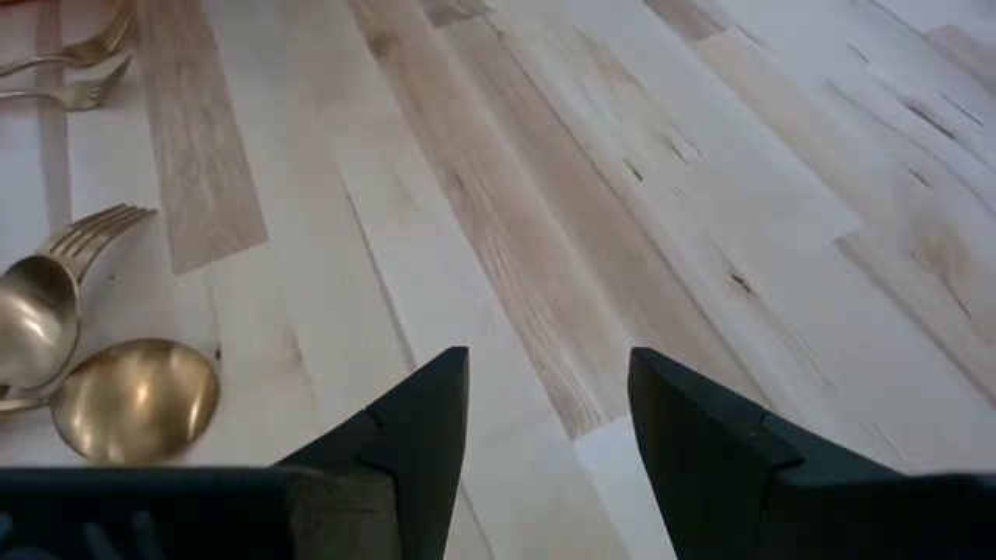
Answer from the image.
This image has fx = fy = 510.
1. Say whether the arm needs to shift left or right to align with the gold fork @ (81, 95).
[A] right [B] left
B
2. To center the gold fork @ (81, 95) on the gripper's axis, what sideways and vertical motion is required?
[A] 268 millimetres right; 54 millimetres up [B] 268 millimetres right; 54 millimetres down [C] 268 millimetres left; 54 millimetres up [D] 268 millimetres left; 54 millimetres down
C
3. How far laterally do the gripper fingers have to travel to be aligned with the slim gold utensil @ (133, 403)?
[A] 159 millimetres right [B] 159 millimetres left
B
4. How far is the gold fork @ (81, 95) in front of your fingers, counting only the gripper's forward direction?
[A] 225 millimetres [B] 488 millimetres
A
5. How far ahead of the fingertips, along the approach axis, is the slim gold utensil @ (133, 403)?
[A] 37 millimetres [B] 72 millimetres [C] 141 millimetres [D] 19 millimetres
B
